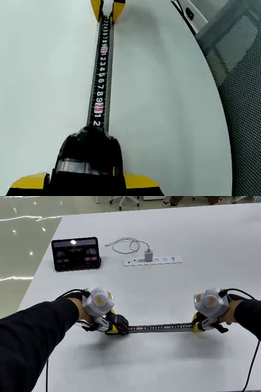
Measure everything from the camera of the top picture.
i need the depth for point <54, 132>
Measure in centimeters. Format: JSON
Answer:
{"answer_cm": 16.4}
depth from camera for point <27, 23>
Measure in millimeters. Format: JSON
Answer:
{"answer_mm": 259}
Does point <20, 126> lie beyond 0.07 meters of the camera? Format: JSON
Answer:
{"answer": true}
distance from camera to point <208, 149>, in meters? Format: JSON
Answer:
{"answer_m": 0.195}
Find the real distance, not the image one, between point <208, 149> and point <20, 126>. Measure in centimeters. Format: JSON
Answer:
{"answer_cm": 25.2}
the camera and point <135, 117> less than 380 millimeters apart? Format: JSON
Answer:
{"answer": true}
